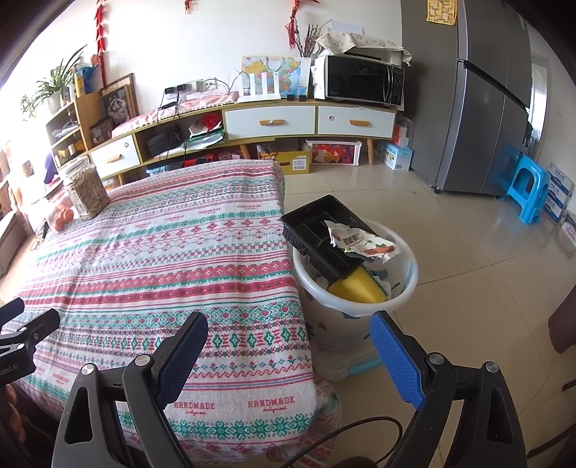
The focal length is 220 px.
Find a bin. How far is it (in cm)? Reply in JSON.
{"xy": [360, 305], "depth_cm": 24.3}
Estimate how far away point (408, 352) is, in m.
0.072
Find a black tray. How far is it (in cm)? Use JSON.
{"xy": [320, 234], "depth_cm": 29.1}
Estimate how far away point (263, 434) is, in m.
0.140
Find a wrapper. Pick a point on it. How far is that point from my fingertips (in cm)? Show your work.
Where the fingertips would meet: pixel (291, 314), depth ≈ 12.9 cm
Wrapper: pixel (363, 243), depth ≈ 29.9 cm
Forward = object depth - fingertip depth = 29.9 - 12.9 = 17.0 cm
Right of the fingertips ≈ 10.2 cm
Down from the fingertips ≈ -5.1 cm
Distance = √(forward² + right² + down²) = √(17.0² + 10.2² + (-5.1)²) = 20.5 cm
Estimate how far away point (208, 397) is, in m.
0.160
